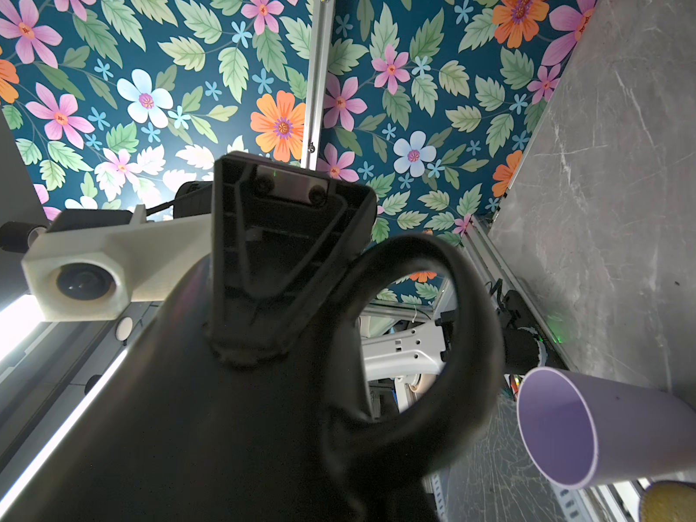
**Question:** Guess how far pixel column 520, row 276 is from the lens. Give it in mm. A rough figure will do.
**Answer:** 486 millimeters

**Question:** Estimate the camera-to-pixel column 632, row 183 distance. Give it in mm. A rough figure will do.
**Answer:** 318 millimeters

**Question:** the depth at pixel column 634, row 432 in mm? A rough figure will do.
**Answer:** 218 millimeters

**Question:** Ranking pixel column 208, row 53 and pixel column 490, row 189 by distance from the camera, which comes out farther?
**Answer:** pixel column 490, row 189

